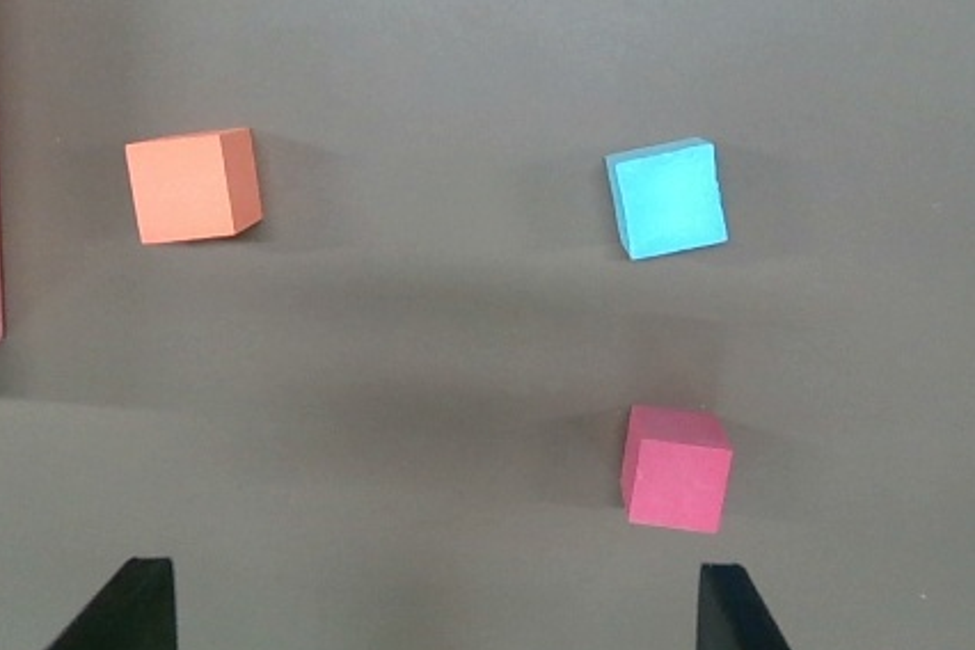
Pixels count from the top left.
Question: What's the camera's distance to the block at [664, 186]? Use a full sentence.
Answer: The depth of the block at [664, 186] is 52.4 cm.

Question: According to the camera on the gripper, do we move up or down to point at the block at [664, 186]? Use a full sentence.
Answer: Judging by the wrist camera, the tool tip reaches alignment with the block at [664, 186] by moving up.

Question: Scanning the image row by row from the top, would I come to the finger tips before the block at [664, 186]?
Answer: No.

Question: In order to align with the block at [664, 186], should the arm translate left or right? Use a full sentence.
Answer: With the gripper as reference, the block at [664, 186] sits to the right.

